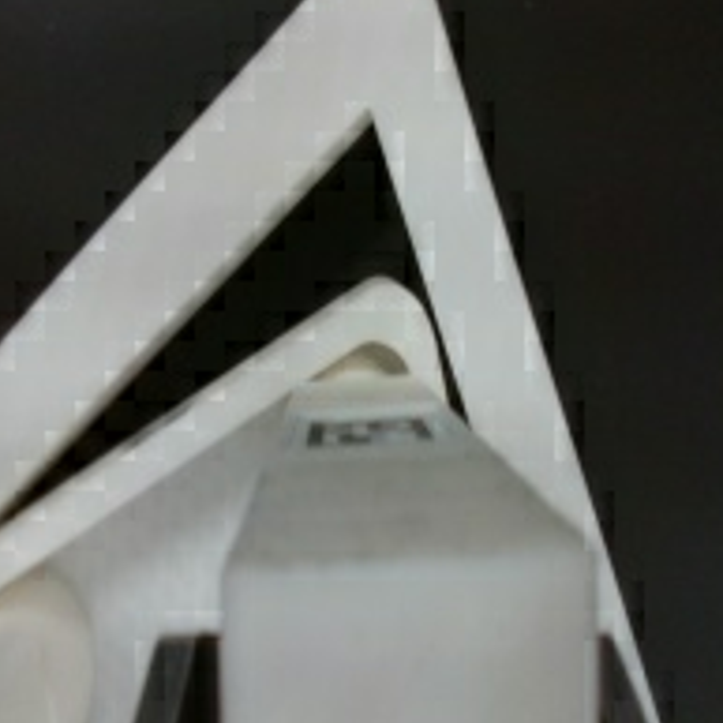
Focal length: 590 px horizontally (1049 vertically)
Query: Estimate how far from the lens pixel (106, 118) is.
Result: 17.5 cm
Query: How far from pixel (616, 185) is pixel (43, 350)?
Result: 15.6 cm
Query: How far is pixel (616, 185) from me, looking through this camera?
Result: 16.6 cm
Query: camera to pixel (649, 245) longer than camera to pixel (462, 207)? Reply YES or NO.
Result: YES
Query: What's the camera's distance to pixel (114, 481)?
Result: 16.7 cm
Query: What's the depth of pixel (43, 350) in this frame?
Result: 15.3 cm
Query: depth from camera for pixel (492, 324)
Result: 14.4 cm
